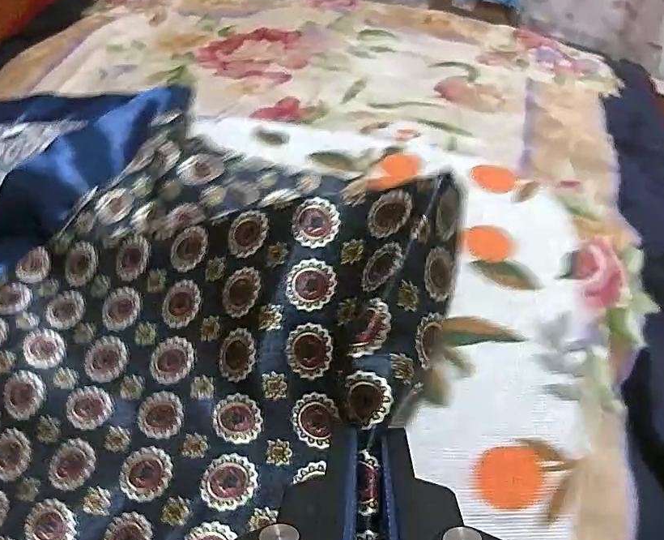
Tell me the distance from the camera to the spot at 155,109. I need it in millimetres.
About 210 mm from the camera.
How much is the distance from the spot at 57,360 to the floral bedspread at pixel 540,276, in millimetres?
Just about 180 mm.
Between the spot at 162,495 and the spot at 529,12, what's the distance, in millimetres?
Close to 1969 mm.
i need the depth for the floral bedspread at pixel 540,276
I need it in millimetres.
Close to 178 mm.
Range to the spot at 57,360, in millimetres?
Around 155 mm.
